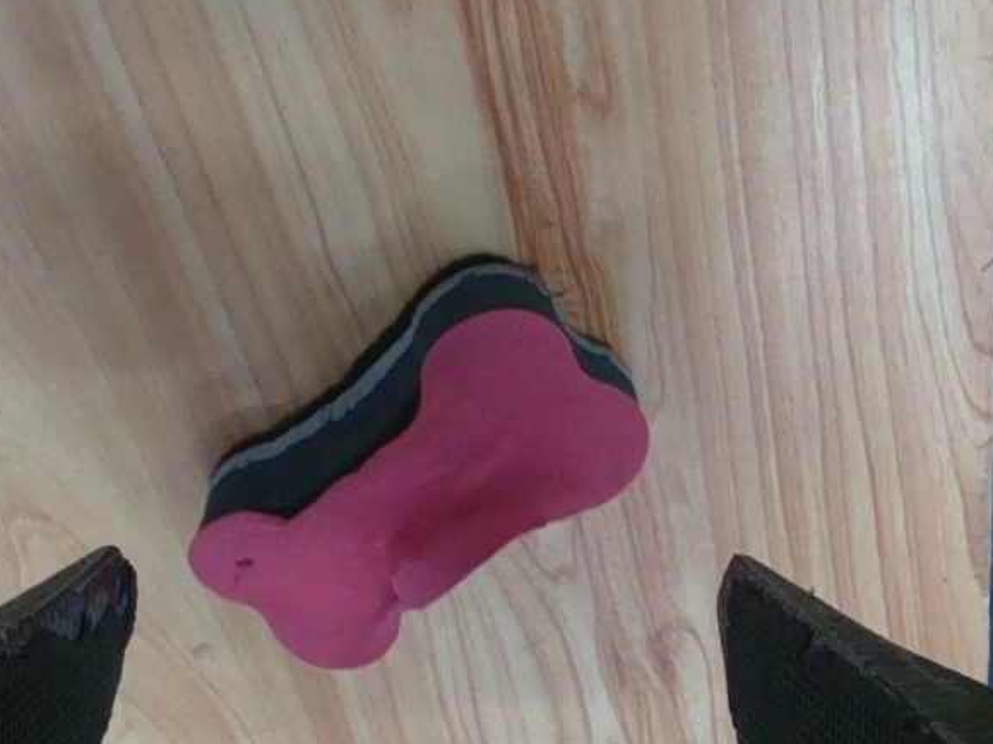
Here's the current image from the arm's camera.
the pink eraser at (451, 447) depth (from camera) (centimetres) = 15.9
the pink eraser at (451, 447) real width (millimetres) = 37
